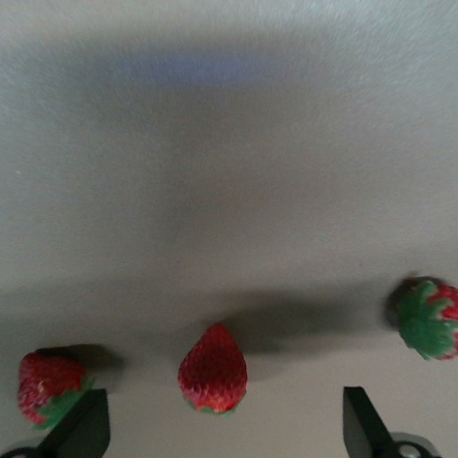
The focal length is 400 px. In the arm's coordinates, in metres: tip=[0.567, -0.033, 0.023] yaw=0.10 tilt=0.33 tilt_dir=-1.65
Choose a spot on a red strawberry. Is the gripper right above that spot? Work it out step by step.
Red strawberry: pixel (212, 371)
Spot straight below the gripper: (229, 373)
Offset right in the image ≈ -0.007 m
Offset up in the image ≈ 0.002 m
Image right, in the arm's axes = (cos(yaw), sin(yaw)) = (cos(0.10), sin(0.10)) = (0.995, 0.100)
Image up, in the arm's axes = (-sin(yaw), cos(yaw)) = (-0.100, 0.995)
Move = offset right * image right + offset up * image up = -0.007 * (0.995, 0.100) + 0.002 * (-0.100, 0.995) = (-0.007, 0.001) m
New position = tip + move = (0.567, -0.033) + (-0.007, 0.001) = (0.560, -0.032) m
Length of the move = sqrt((-0.007)^2 + 0.001^2) = 0.007 m
Lined up (within 0.02 m)? 0.007 < 0.02, so yes
